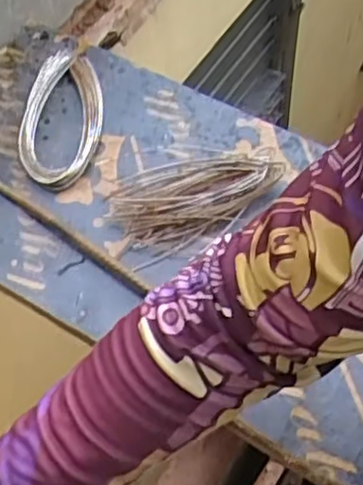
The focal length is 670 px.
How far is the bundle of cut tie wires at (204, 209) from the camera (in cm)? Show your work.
Opposite edges: (126, 242), (284, 164)
Actual span ~ 17.8 cm
Apparent span = sqrt((284 - 126)**2 + (242 - 164)**2) = 176 px
Distance = focal length * actual span / apparent span = 670 * 17.8 / 176 = 67.8 cm
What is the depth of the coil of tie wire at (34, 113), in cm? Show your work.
Opposite edges: (76, 42), (37, 184)
Actual span ~ 16.2 cm
Apparent span = sqrt((76 - 37)**2 + (184 - 42)**2) = 147 px
Distance = focal length * actual span / apparent span = 670 * 16.2 / 147 = 73.8 cm
